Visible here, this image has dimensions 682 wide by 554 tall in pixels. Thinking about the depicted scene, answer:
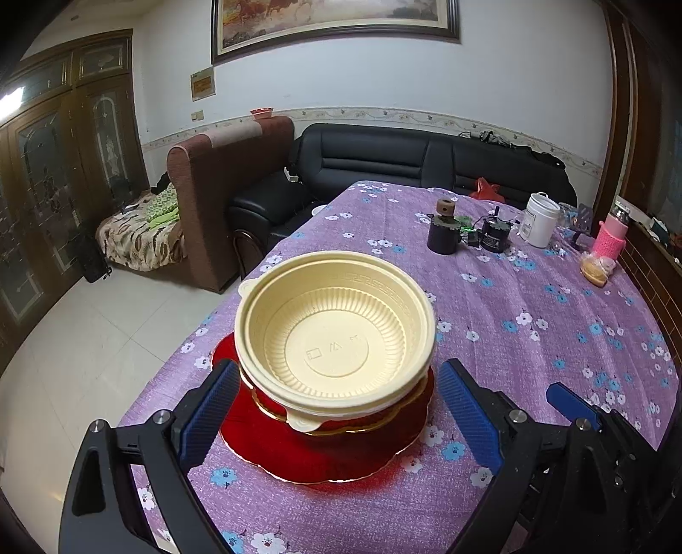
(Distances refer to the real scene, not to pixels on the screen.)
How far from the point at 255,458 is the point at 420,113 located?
184.7cm

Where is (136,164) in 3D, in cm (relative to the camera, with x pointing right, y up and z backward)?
(-235.4, 142.1, -209.3)

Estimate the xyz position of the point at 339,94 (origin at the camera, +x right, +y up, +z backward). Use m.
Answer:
(-0.003, 1.321, -1.444)

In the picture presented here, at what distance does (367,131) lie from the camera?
55.59 inches

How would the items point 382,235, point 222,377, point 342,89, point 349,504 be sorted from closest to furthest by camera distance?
point 222,377, point 349,504, point 382,235, point 342,89

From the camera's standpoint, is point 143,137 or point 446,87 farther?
point 143,137

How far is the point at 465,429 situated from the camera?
8.1cm

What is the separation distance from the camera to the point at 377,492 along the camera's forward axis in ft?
0.56

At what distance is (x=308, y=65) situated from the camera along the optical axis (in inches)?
52.85

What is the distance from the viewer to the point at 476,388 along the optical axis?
85 mm

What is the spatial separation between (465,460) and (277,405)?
0.591ft

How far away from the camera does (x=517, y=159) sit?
116.0cm

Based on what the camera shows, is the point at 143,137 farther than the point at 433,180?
Yes

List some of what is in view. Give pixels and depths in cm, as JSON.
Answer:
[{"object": "red plate", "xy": [324, 451], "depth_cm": 19.5}]

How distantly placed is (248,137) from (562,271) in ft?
5.05

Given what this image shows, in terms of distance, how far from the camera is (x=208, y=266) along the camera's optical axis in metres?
1.36

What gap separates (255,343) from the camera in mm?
184

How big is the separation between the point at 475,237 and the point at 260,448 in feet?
1.65
